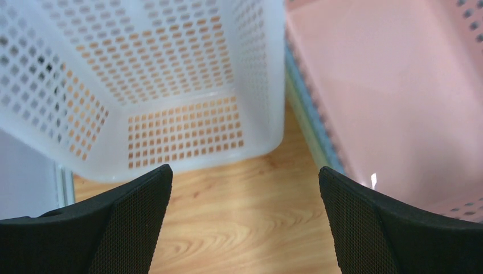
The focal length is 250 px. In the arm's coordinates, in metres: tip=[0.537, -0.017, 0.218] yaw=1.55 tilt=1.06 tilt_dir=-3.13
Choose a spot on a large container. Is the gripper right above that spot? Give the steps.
Large container: at (141, 81)
Going straight down, the gripper lands at: (255, 179)
Error right in the image ≈ -0.149 m
Error up in the image ≈ 0.124 m
Image right, in the arm's axes = (cos(yaw), sin(yaw)) = (cos(1.55), sin(1.55)) = (0.021, 1.000)
Image up, in the arm's axes = (-sin(yaw), cos(yaw)) = (-1.000, 0.021)
Move = error right * image right + error up * image up = -0.149 * (0.021, 1.000) + 0.124 * (-1.000, 0.021) = (-0.127, -0.146) m
New position = tip + move = (0.537, -0.017) + (-0.127, -0.146) = (0.410, -0.163) m
Distance to move = sqrt((-0.127)^2 + (-0.146)^2) = 0.194 m
Lined up (within 0.02 m)? 0.194 >= 0.02, so no
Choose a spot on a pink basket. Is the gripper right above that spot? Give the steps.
Pink basket: at (388, 55)
Going straight down, the gripper lands at: (255, 179)
Error right in the image ≈ 0.157 m
Error up in the image ≈ 0.143 m
Image right, in the arm's axes = (cos(yaw), sin(yaw)) = (cos(1.55), sin(1.55)) = (0.021, 1.000)
Image up, in the arm's axes = (-sin(yaw), cos(yaw)) = (-1.000, 0.021)
Move = error right * image right + error up * image up = 0.157 * (0.021, 1.000) + 0.143 * (-1.000, 0.021) = (-0.140, 0.160) m
New position = tip + move = (0.537, -0.017) + (-0.140, 0.160) = (0.397, 0.143) m
Distance to move = sqrt((-0.140)^2 + 0.160^2) = 0.213 m
Lined up (within 0.02 m)? 0.213 >= 0.02, so no
